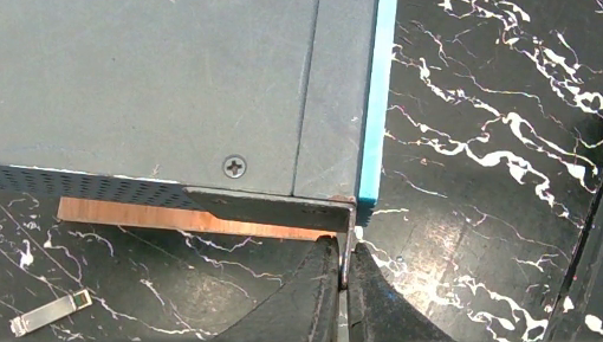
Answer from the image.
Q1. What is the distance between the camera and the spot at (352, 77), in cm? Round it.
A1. 13 cm

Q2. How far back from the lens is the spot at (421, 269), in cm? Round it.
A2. 44 cm

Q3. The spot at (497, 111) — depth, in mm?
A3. 478 mm

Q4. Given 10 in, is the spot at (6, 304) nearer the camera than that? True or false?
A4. False

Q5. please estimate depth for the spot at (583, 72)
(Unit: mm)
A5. 496 mm

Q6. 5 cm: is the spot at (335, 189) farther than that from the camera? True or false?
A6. True

